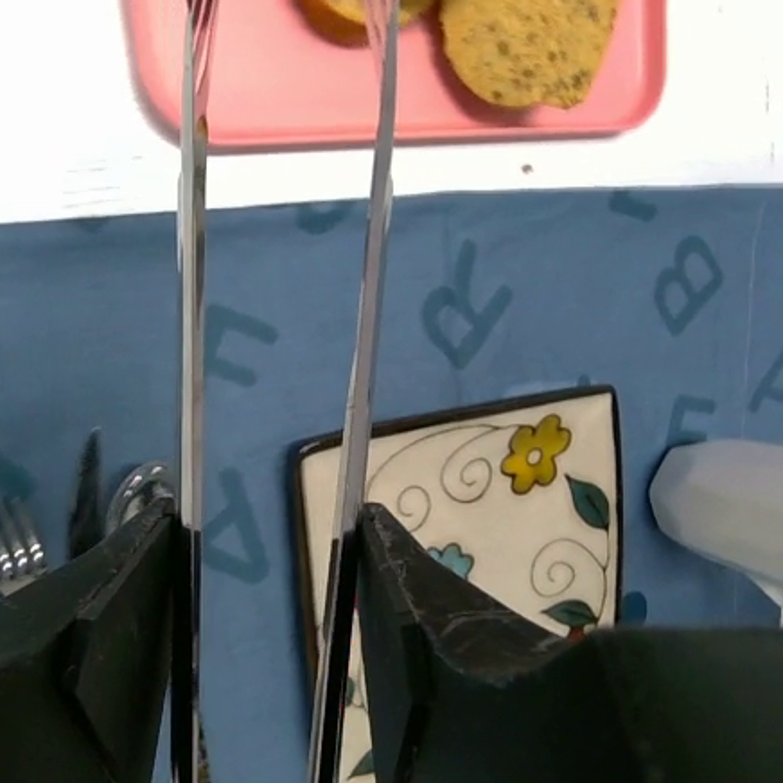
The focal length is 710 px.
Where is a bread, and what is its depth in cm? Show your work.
Position in the image: (519, 52)
Edges: (446, 54), (604, 54)
Apparent size = 604 − 446 = 158 px
Actual size ≈ 7.5 cm
Distance = focal length × actual size ÷ apparent size = 710 × 7.5 ÷ 158 = 33.7 cm
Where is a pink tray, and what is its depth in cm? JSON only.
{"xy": [290, 88], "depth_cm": 32.4}
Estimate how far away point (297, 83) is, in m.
0.325
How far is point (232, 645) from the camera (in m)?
0.356
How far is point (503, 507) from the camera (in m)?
0.404
